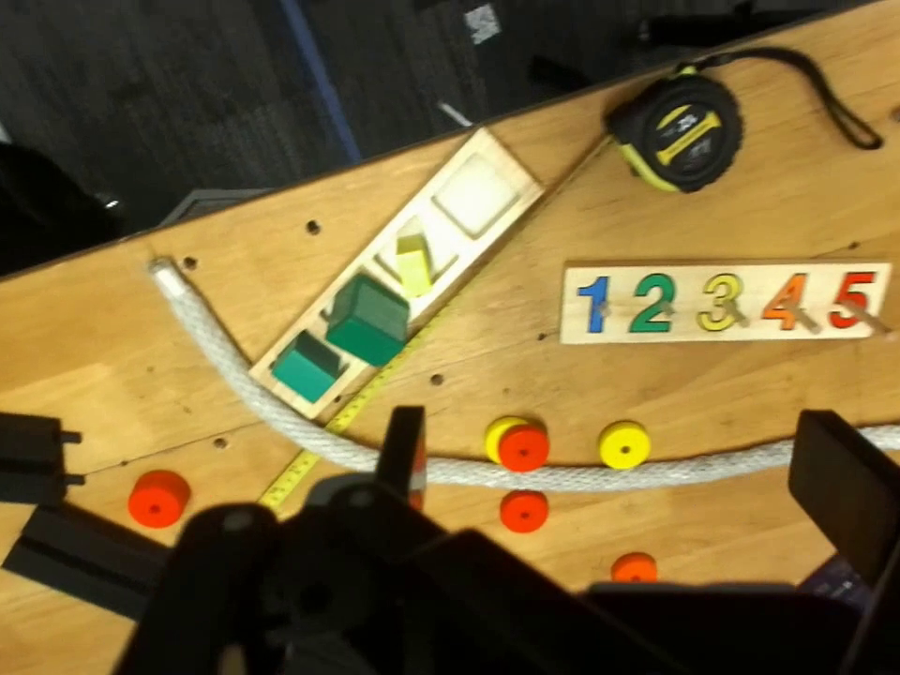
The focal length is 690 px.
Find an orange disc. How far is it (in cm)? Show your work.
Position in the image: (161, 493)
Edge pixels: (146, 526), (170, 472)
Span in pixels = √((170 − 146)² + (526 − 472)²) = 59 px
True span ≈ 4.2 cm
Depth = focal length × true span / span in pixels = 690 × 4.2 / 59 = 49.1 cm
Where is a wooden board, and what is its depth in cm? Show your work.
Position in the image: (744, 301)
Edge pixels: (563, 304), (883, 299)
Span in pixels = √((883 − 563)² + (304 − 299)²) = 320 px
True span ≈ 21.9 cm
Depth = focal length × true span / span in pixels = 690 × 21.9 / 320 = 47.2 cm
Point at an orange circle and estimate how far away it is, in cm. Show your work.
Position in the image: (523, 504)
Edge pixels: (501, 512), (547, 512)
Span in pixels = 547 − 501 = 46 px
True span ≈ 3.5 cm
Depth = focal length × true span / span in pixels = 690 × 3.5 / 46 = 52.5 cm
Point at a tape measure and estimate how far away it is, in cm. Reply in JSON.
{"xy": [673, 127], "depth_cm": 37.8}
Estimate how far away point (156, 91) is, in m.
1.25
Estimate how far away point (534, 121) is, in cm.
40.8
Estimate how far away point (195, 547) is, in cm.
10.1
